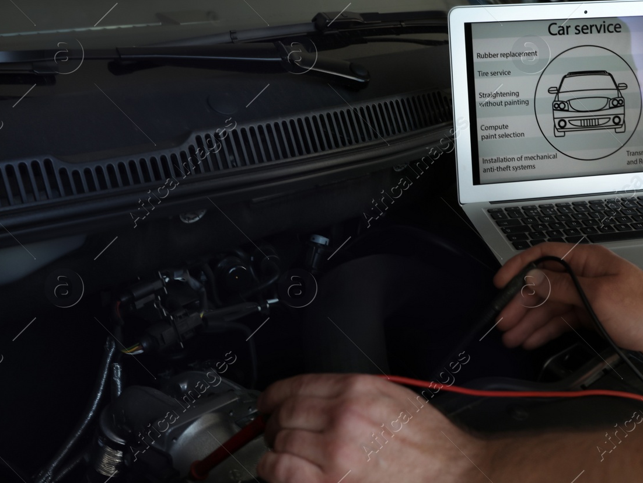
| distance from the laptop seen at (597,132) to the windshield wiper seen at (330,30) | 34.8 cm |
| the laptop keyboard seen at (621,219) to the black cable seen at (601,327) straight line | 24.2 cm |
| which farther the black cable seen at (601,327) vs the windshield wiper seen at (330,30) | The windshield wiper |
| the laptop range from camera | 103.2 cm |
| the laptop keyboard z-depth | 96.4 cm |
